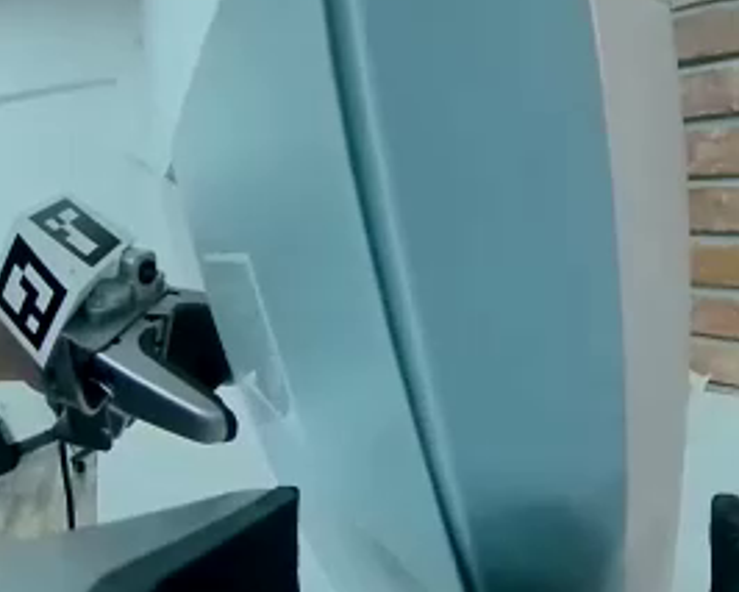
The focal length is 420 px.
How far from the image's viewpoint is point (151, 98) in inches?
97.22

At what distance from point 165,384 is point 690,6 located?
0.53 m

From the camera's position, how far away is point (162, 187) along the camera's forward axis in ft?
9.06

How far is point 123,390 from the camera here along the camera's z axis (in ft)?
0.79

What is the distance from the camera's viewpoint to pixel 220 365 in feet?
1.09

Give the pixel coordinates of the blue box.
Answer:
(445, 323)

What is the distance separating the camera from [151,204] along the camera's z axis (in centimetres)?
274.8

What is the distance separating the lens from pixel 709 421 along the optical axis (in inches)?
12.03

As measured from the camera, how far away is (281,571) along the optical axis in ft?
0.31

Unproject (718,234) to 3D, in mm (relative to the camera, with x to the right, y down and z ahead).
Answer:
(345, -65, 325)

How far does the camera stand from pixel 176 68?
164.7 centimetres

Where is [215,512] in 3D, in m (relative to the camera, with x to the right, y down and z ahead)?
(-0.036, 0.046, 0.089)
